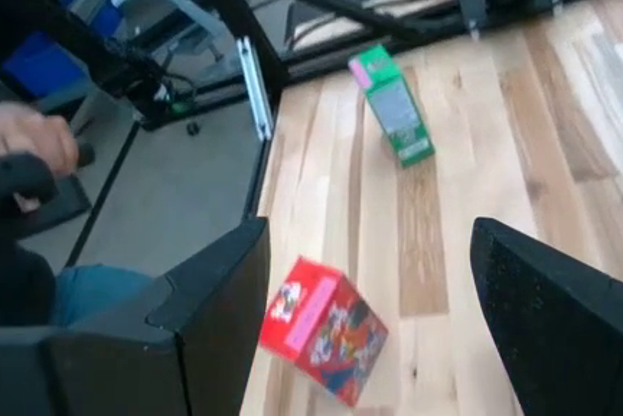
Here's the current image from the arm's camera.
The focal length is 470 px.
The red box @ 322,330 remains still. In the picture, must the green cereal box @ 374,68 travel down or up to get to it?
down

With the camera as the reference point, is the green cereal box @ 374,68 closer or farther than the red box @ 322,330?
farther

Should the gripper translate right or left in the image frame to decrease separation from the red box @ 322,330?
left

Is the green cereal box @ 374,68 to the right of the tool center point of the end effector?
yep

